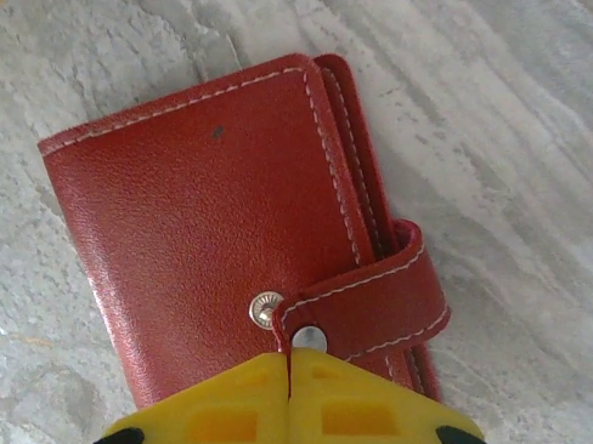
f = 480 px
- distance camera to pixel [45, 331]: 145 millimetres
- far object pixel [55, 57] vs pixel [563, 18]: pixel [55, 57]
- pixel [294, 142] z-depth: 101 millimetres
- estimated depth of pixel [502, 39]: 102 millimetres
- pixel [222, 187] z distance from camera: 103 millimetres
